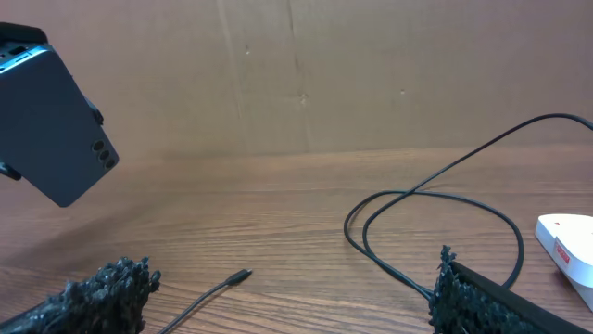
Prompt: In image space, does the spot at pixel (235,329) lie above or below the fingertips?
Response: Below.

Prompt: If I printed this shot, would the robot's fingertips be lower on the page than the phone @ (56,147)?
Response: Yes.

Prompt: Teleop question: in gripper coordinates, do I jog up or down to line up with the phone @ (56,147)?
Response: Down.

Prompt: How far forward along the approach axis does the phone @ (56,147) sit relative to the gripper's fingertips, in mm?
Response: About 173 mm.

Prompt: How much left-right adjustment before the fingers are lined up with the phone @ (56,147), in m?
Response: 0.211 m left.

